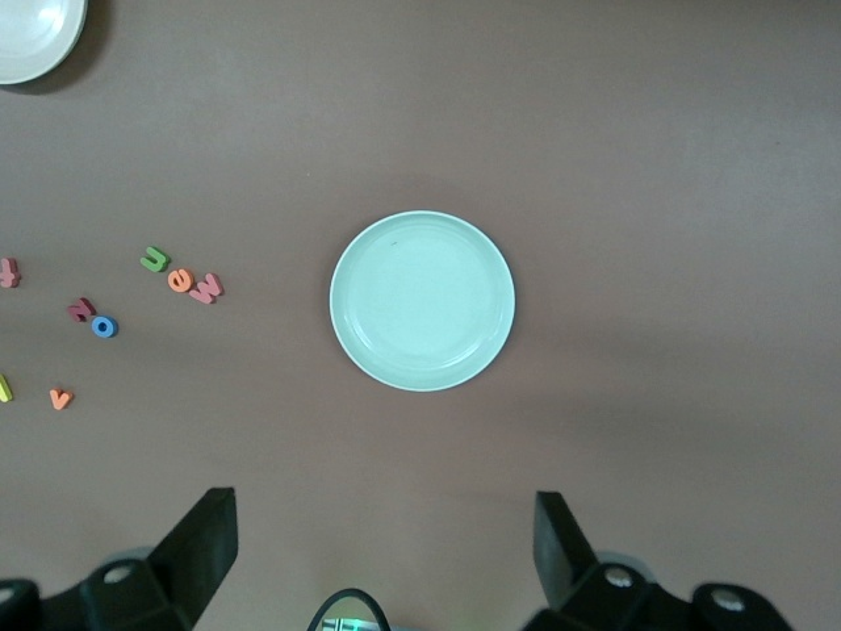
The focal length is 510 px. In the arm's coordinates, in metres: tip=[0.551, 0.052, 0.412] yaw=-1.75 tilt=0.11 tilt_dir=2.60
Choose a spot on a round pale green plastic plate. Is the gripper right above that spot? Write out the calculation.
Round pale green plastic plate: at (422, 289)
Spot straight below the gripper: (424, 291)
Offset right in the image ≈ -0.003 m
Offset up in the image ≈ 0.003 m
Image right, in the arm's axes = (cos(yaw), sin(yaw)) = (cos(-1.75), sin(-1.75)) = (-0.178, -0.984)
Image up, in the arm's axes = (-sin(yaw), cos(yaw)) = (0.984, -0.178)
Move = offset right × image right + offset up × image up = -0.003 × (-0.178, -0.984) + 0.003 × (0.984, -0.178) = (0.003, 0.002) m
New position = tip + move = (0.551, 0.052) + (0.003, 0.002) = (0.554, 0.054) m
Distance to move = √(0.003² + 0.002²) = 0.004 m
Lined up (within 0.02 m)? 0.004 < 0.02, so yes
